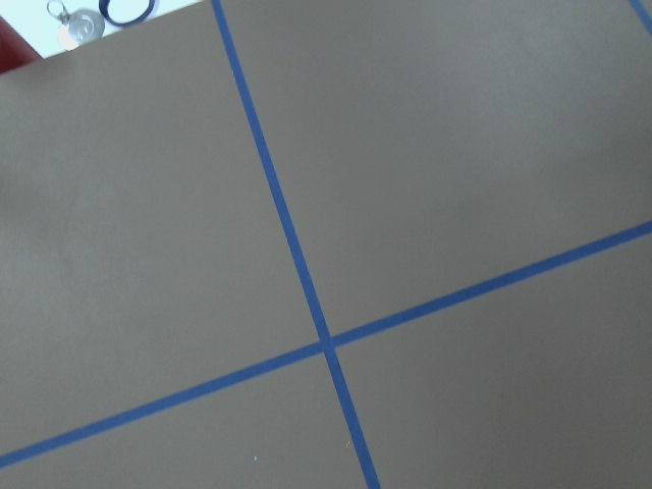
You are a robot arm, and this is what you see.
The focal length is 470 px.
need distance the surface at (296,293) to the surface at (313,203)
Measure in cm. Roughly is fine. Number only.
9
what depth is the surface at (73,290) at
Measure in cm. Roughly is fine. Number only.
46
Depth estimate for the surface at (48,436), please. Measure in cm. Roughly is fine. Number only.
42
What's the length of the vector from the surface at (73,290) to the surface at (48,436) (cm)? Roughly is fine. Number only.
13
